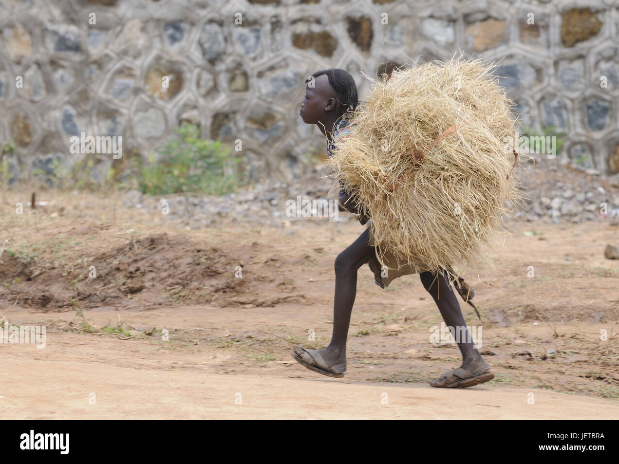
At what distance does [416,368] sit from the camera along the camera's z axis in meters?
7.63

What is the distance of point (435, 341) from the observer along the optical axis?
8873 millimetres

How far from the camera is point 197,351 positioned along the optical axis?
8.13m

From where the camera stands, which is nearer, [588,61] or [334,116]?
[334,116]

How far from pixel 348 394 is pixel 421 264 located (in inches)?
41.7

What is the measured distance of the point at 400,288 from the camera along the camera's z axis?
37.4 feet

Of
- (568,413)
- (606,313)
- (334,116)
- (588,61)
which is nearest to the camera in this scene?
(568,413)

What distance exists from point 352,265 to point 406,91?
3.04ft

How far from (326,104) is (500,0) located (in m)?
11.2

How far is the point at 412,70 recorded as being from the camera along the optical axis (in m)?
6.74

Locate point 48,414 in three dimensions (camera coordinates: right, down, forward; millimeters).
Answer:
(-892, 624, 4724)

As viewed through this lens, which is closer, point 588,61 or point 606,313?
point 606,313

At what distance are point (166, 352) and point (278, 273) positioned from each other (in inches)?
139

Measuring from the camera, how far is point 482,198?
613cm

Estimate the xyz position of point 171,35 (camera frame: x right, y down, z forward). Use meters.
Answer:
(-1.80, -2.57, 18.03)

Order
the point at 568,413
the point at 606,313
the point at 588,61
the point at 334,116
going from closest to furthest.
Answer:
the point at 568,413, the point at 334,116, the point at 606,313, the point at 588,61

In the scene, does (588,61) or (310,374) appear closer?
(310,374)

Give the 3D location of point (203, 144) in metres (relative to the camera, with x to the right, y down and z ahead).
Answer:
(-1.29, -1.06, 16.80)

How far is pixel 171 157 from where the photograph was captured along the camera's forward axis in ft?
55.8

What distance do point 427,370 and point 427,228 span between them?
168 cm

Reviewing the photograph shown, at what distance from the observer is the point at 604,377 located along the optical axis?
23.7ft

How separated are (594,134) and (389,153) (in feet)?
41.0

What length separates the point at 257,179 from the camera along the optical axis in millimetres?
18236
